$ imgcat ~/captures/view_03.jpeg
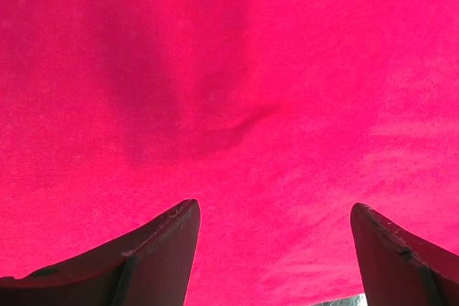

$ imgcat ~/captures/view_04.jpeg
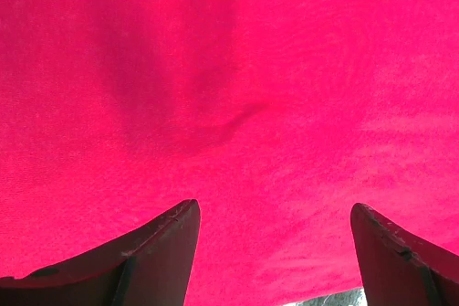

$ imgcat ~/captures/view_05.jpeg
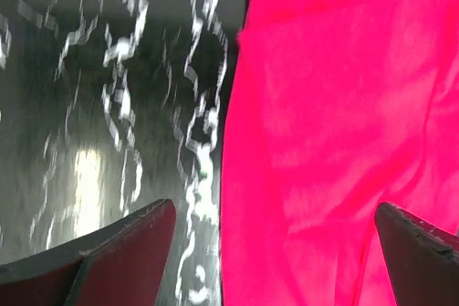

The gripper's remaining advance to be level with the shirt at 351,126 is 143 mm.
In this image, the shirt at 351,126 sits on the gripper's right.
